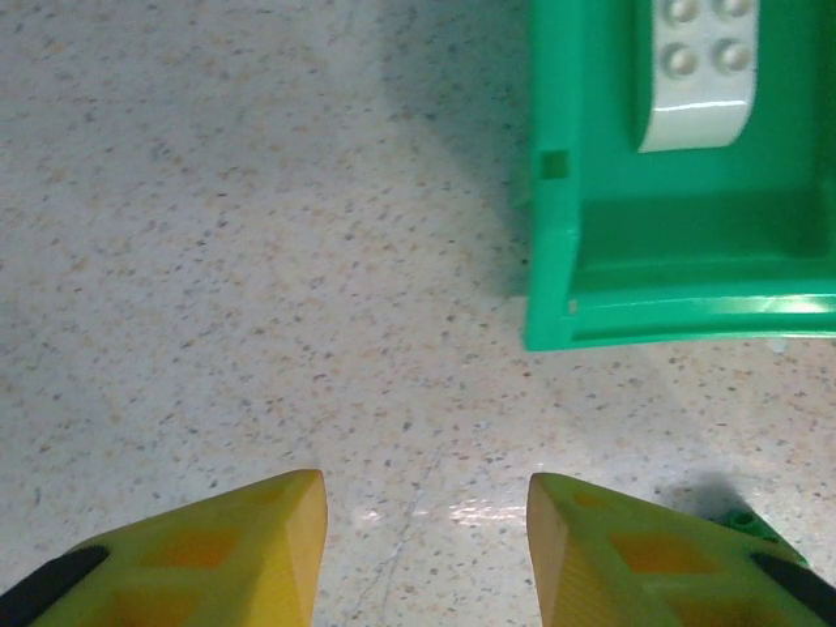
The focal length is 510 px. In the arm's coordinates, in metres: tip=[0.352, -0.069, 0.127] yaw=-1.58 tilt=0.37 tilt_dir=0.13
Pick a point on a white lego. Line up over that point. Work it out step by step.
White lego: at (703, 48)
Where the gripper would land: (441, 365)
Offset right in the image: about 0.085 m
Offset up in the image: about 0.112 m
Image right, in the arm's axes = (cos(yaw), sin(yaw)) = (cos(-1.58), sin(-1.58)) = (-0.009, -1.000)
Image up, in the arm's axes = (-sin(yaw), cos(yaw)) = (1.000, -0.009)
Move = offset right * image right + offset up * image up = 0.085 * (-0.009, -1.000) + 0.112 * (1.000, -0.009) = (0.111, -0.086) m
New position = tip + move = (0.352, -0.069) + (0.111, -0.086) = (0.463, -0.155) m
Length of the move = sqrt(0.111^2 + (-0.086)^2) = 0.140 m
Lined up to begin with (within 0.02 m)? 0.140 >= 0.02, so no
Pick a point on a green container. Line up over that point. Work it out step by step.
Green container: at (681, 244)
Where the gripper would land: (441, 365)
Offset right in the image: about 0.091 m
Offset up in the image: about 0.049 m
Image right, in the arm's axes = (cos(yaw), sin(yaw)) = (cos(-1.58), sin(-1.58)) = (-0.009, -1.000)
Image up, in the arm's axes = (-sin(yaw), cos(yaw)) = (1.000, -0.009)
Move = offset right * image right + offset up * image up = 0.091 * (-0.009, -1.000) + 0.049 * (1.000, -0.009) = (0.048, -0.091) m
New position = tip + move = (0.352, -0.069) + (0.048, -0.091) = (0.400, -0.160) m
Length of the move = sqrt(0.048^2 + (-0.091)^2) = 0.103 m
Lined up to begin with (within 0.02 m)? 0.103 >= 0.02, so no
